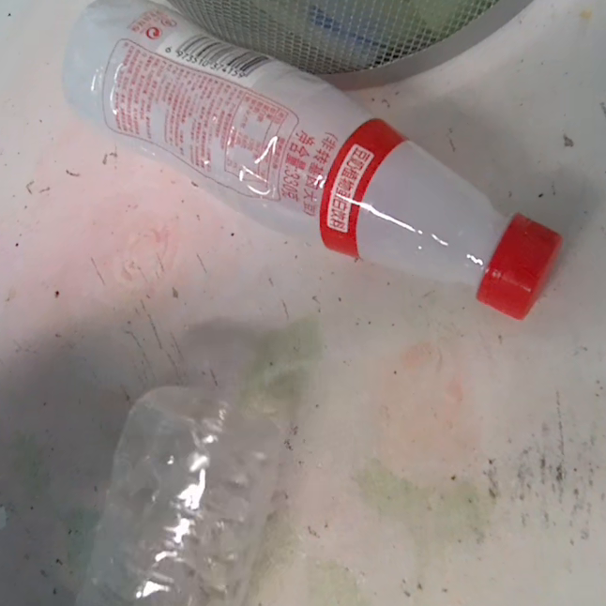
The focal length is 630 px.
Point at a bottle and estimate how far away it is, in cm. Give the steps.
Pixel: (289, 151)
Endpoints: (70, 40), (545, 278)
Span in pixels = sqrt((545 - 70)^2 + (278 - 40)^2) = 531 px
Actual span: about 19.9 cm
Distance = focal length * actual span / span in pixels = 630 * 19.9 / 531 = 23.6 cm
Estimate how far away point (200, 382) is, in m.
0.277
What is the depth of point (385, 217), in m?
0.212
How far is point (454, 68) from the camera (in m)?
0.253
